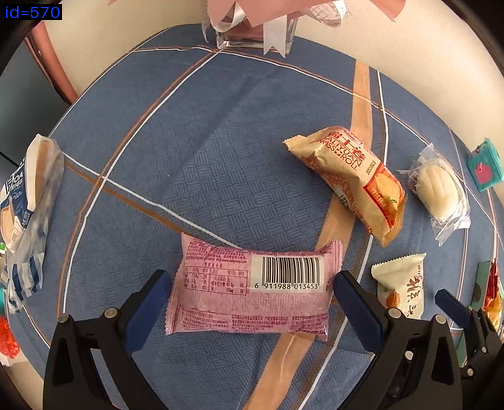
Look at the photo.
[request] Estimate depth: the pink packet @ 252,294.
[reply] 3.5 inches.
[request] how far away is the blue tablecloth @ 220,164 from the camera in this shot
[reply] 5.7 inches.
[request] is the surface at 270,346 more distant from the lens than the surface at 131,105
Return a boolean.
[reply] False
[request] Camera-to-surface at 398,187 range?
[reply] 4.5 inches.
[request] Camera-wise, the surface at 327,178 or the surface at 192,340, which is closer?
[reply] The surface at 192,340.
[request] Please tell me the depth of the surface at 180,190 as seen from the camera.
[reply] 5.4 inches.
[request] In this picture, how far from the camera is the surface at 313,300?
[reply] 3.6 inches.
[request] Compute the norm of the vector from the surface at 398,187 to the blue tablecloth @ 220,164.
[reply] 5.4 inches.
